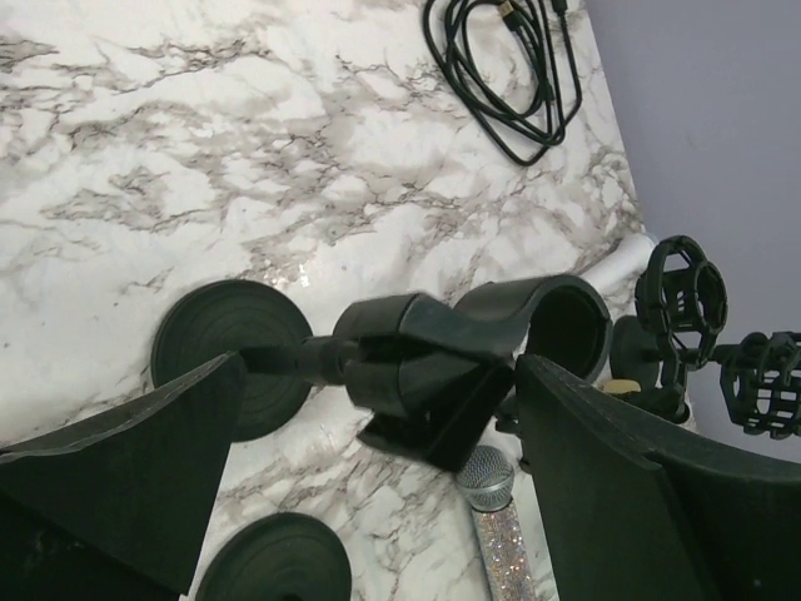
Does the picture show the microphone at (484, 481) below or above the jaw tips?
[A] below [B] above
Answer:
[A]
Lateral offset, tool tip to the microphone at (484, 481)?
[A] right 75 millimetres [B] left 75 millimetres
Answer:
[A]
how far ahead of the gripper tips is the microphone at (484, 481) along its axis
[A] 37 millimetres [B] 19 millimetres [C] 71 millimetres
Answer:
[C]
